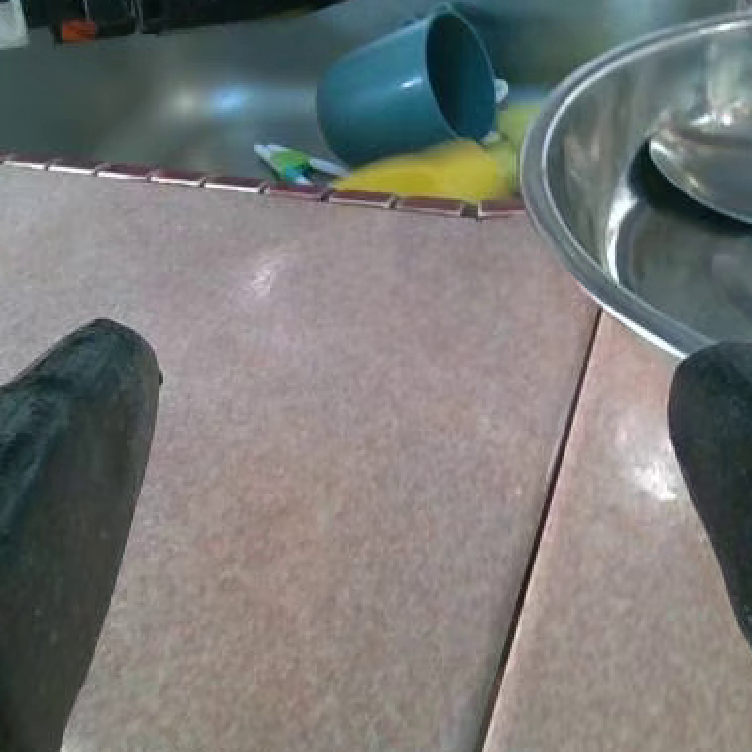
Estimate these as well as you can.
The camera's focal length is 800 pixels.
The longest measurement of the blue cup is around 11.0 centimetres.
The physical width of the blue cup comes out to 7.1 centimetres.
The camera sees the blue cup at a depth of 44.5 centimetres.
